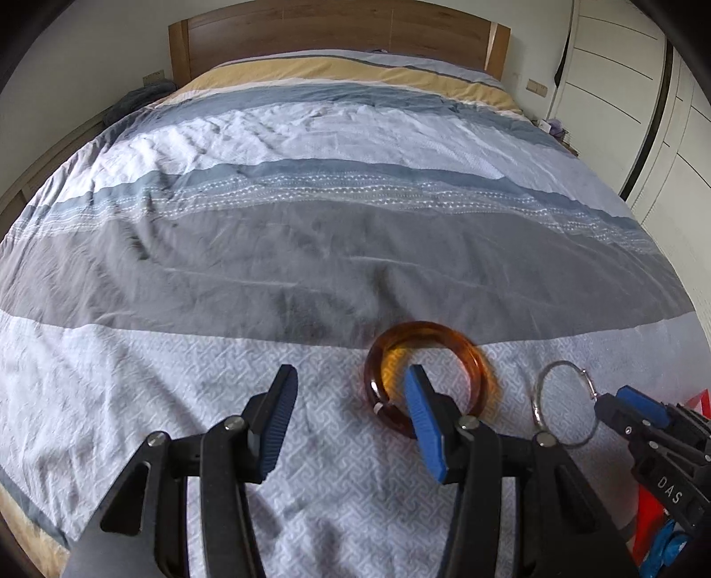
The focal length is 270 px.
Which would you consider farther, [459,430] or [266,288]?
[266,288]

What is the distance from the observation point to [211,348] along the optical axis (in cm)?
14.8

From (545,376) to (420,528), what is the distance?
13.0cm

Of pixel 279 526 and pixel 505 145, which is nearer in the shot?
pixel 279 526

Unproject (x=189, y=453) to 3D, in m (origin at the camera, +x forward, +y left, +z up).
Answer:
(0.063, 0.050, -0.047)

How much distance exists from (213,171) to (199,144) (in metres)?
0.14

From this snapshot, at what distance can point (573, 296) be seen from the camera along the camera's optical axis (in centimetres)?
19.3

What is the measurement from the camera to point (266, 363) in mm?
146

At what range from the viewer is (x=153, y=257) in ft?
0.64

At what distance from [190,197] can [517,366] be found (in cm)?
34.7

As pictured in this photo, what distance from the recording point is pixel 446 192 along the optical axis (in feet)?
0.92

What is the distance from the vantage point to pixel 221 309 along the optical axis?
0.17 meters

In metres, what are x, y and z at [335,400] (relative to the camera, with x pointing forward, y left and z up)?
(0.138, 0.009, -0.054)

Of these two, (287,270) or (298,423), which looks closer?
(298,423)

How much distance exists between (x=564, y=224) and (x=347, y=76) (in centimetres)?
90.3

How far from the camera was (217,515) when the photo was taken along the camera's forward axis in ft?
0.13

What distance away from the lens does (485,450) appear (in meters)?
0.06

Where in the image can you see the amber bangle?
[426, 342]
